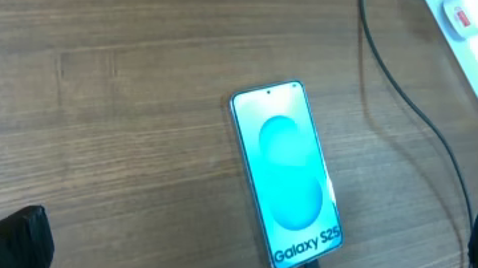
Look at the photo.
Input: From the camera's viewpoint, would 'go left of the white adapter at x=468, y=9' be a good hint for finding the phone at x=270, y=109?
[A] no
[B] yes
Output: [B] yes
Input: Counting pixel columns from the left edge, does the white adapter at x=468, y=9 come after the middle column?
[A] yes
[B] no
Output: [A] yes
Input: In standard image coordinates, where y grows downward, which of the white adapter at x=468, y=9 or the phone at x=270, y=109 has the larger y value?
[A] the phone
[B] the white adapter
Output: [A] the phone
